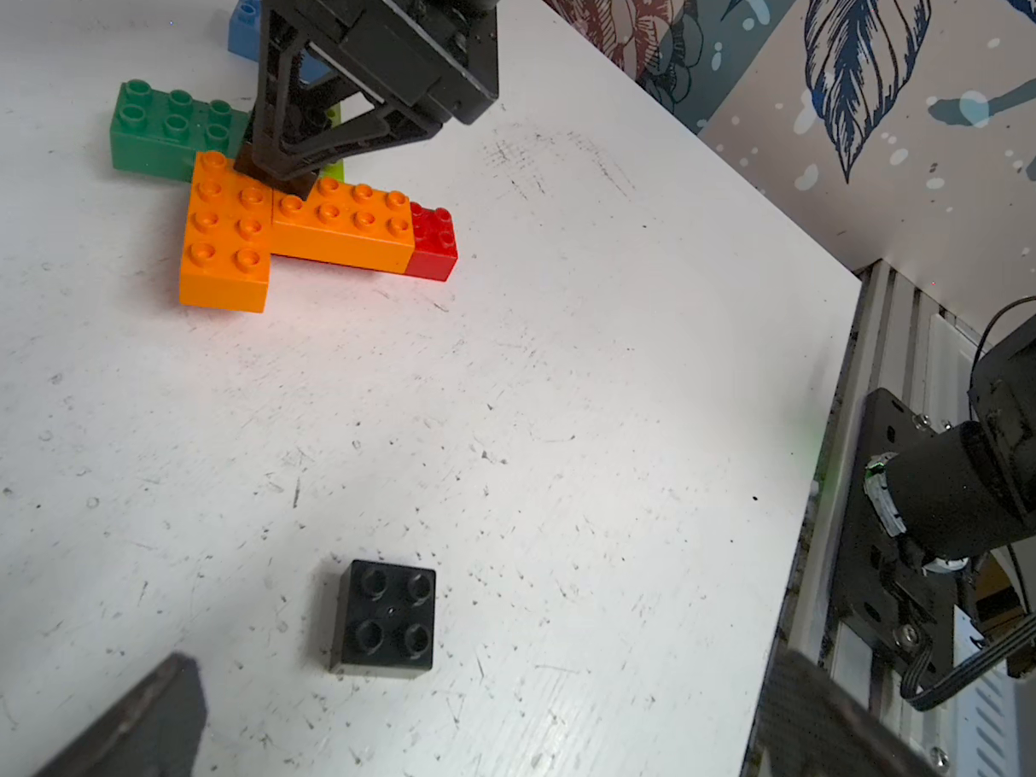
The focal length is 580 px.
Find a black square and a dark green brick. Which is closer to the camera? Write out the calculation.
Black square: pixel (385, 600), depth ≈ 19.9 cm
Dark green brick: pixel (163, 126), depth ≈ 24.4 cm
Depths: 19.9 < 24.4
Closer: black square
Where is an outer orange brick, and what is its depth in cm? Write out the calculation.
Pixel: (220, 265)
Endpoints: (220, 307), (235, 172)
Size in the image = sqrt((235 - 220)^2 + (307 - 172)^2) = 136 px
Physical size ≈ 5.7 cm
Distance = focal length * physical size / size in the image = 580 * 5.7 / 136 = 24.3 cm
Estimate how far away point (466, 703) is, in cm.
21.2
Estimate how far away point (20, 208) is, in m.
0.241
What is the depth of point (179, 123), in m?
0.250
